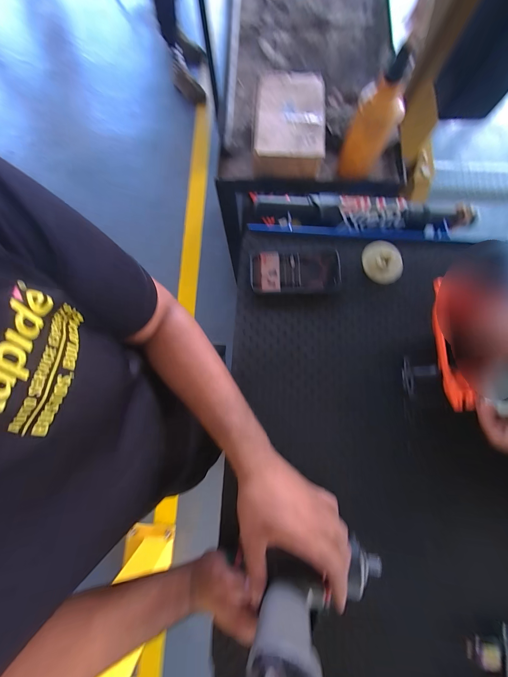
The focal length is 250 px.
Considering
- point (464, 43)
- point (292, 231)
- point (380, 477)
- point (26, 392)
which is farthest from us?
point (464, 43)

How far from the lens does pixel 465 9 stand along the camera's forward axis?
0.763 m

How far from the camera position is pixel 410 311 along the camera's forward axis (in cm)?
41.3

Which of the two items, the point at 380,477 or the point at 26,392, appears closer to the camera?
the point at 26,392

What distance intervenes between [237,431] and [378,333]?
0.916ft

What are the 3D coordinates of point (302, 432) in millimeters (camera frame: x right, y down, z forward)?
(75, 145, 384)

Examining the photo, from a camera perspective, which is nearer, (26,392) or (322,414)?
(26,392)

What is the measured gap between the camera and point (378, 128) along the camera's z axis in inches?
20.46

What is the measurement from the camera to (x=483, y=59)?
702mm

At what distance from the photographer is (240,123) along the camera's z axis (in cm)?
66.5

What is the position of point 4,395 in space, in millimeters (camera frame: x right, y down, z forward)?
(-145, 33, 145)

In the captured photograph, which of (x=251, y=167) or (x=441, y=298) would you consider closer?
(x=441, y=298)

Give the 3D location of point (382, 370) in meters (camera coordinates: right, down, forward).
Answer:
(0.206, 0.051, 0.399)

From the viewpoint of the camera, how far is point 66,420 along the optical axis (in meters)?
0.181

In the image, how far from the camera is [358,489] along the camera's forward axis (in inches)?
14.31

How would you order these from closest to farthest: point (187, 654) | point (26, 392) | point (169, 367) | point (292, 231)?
point (26, 392) → point (169, 367) → point (292, 231) → point (187, 654)

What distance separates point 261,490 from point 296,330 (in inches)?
9.17

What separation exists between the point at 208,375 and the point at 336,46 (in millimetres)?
1002

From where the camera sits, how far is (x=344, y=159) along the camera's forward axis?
60.8 cm

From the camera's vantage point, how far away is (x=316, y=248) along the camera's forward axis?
0.433m

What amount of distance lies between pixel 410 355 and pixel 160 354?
366mm

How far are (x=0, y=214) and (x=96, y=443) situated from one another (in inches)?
6.85

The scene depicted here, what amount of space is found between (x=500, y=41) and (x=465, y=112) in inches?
6.21
